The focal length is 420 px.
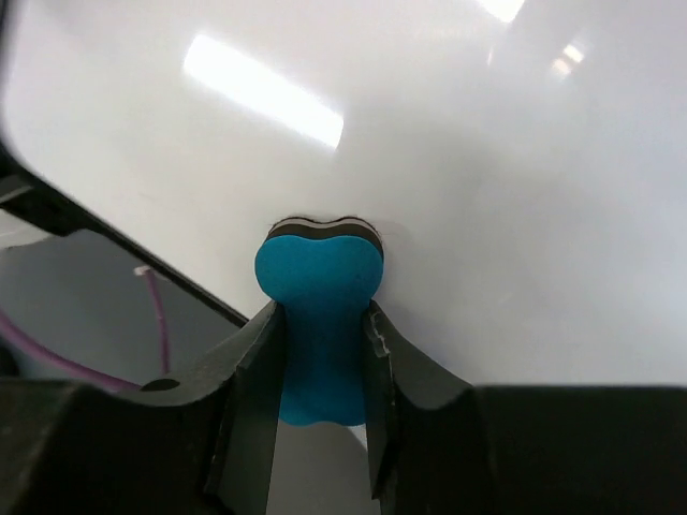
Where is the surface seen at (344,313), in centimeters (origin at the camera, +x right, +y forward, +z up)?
(0.0, 13.0, -1.5)

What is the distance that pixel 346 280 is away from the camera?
12.6 centimetres

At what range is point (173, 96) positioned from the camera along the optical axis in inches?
5.32

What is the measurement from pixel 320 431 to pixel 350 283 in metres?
0.232

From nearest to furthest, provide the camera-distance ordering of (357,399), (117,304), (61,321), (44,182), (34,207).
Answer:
(357,399), (44,182), (34,207), (117,304), (61,321)

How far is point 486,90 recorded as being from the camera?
0.399 ft

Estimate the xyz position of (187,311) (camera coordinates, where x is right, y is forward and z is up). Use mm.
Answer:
(-145, 388, -44)

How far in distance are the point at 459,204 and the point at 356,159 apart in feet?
0.120

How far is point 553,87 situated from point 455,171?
0.115 feet

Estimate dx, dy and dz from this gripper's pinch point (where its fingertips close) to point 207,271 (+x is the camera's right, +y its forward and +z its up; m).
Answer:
(-0.046, 0.011, 0.014)

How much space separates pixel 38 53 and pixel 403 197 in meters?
0.131

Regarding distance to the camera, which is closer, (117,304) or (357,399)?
(357,399)

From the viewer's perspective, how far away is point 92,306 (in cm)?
47.6

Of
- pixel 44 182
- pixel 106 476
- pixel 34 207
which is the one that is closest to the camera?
pixel 106 476

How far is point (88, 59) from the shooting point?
0.136 metres

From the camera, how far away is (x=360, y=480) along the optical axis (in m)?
0.310

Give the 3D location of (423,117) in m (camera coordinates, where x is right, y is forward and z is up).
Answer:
(0.024, 0.127, 0.044)

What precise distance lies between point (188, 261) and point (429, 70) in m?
0.108

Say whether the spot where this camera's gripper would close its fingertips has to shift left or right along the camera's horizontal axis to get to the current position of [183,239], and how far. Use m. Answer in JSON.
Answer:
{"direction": "left", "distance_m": 0.054}

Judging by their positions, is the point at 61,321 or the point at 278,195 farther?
the point at 61,321

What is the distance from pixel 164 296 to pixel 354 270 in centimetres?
33.1

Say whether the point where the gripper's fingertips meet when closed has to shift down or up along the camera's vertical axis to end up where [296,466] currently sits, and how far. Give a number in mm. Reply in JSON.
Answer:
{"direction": "down", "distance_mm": 148}

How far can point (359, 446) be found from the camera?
30.5 centimetres

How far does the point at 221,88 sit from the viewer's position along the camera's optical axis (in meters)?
0.132

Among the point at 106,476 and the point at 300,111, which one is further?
the point at 300,111

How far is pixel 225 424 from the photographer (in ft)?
0.212

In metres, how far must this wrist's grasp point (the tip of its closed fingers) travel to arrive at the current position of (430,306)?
0.040
